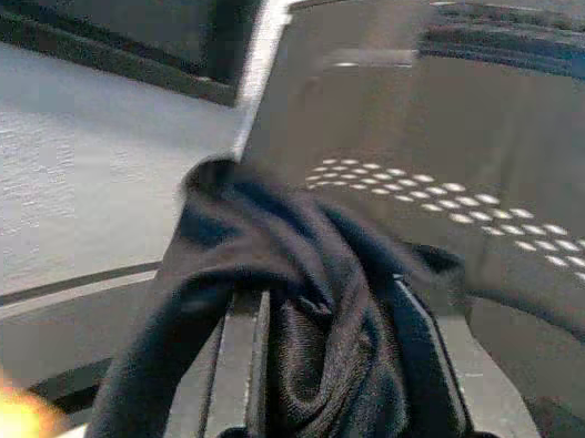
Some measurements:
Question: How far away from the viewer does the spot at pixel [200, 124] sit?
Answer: Looks like 598 millimeters.

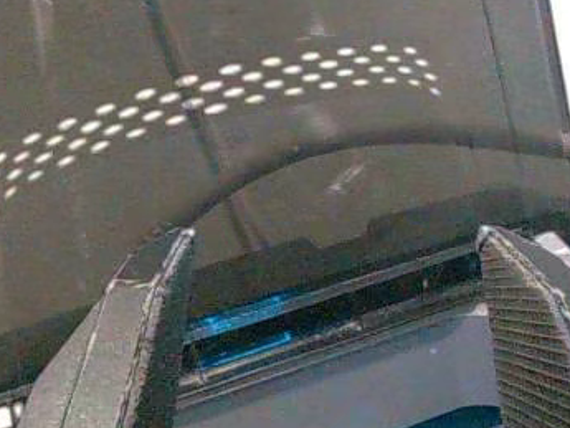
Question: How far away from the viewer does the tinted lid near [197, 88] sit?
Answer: Looks like 368 millimeters.

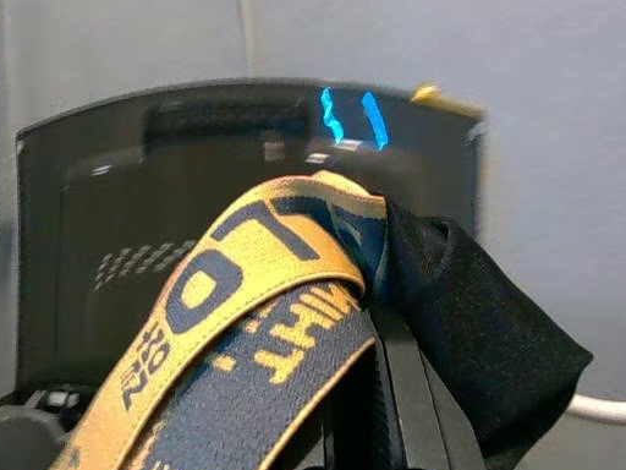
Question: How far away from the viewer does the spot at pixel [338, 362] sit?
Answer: Looks like 69 millimeters.

